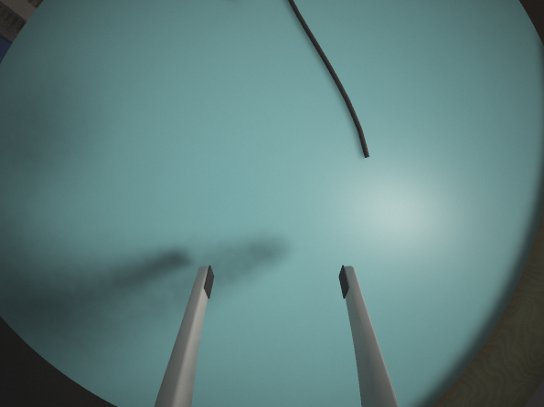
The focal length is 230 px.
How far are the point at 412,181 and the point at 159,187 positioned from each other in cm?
16.8

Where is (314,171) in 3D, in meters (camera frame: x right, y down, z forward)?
(0.025, -0.019, 0.134)

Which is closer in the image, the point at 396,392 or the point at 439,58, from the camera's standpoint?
the point at 439,58

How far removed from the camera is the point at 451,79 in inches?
5.74

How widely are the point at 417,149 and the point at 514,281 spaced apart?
35.5cm

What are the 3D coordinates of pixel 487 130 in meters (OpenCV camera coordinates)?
(0.228, -0.077, 0.162)

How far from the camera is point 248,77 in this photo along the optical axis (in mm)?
120

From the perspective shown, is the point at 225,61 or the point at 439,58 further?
the point at 439,58

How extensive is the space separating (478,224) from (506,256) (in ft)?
0.429

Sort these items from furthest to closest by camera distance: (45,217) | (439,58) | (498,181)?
(498,181) > (439,58) > (45,217)

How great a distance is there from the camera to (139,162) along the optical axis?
115mm

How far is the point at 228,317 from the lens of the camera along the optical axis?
0.448ft

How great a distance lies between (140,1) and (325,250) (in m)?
0.213

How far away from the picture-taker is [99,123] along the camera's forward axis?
107 mm

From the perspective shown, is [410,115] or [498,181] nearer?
[410,115]

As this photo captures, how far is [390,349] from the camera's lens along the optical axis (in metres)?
0.170

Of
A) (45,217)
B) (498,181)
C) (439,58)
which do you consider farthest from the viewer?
(498,181)

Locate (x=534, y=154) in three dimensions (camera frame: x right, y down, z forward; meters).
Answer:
(0.429, -0.079, 0.198)

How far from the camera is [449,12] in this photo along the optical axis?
0.138 metres

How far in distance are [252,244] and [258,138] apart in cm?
6.0

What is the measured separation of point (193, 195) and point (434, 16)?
10.71 inches

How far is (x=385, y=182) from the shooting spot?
5.65 inches

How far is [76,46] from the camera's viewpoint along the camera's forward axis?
0.093 meters
